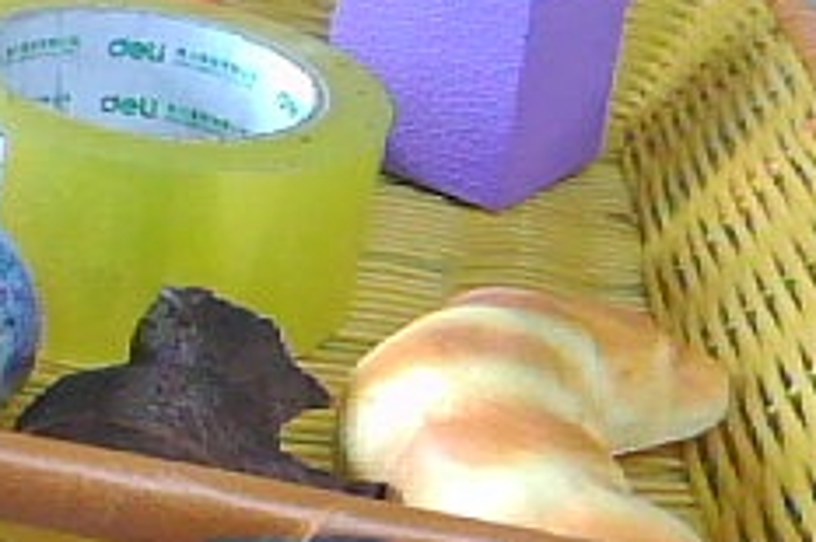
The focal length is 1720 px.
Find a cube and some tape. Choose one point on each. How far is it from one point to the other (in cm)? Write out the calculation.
Cube: pixel (485, 22), depth ≈ 44.5 cm
Tape: pixel (155, 145), depth ≈ 34.3 cm
Difference in the image plane ≈ 8.6 cm
Depth difference = 44.5 − 34.3 = 10.2 cm
Total distance = √(difference in the image plane² + depth difference²) = √(8.6² + 10.2²) = 13.3 cm
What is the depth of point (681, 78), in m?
0.529
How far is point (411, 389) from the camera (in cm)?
30.7
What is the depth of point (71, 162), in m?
0.334
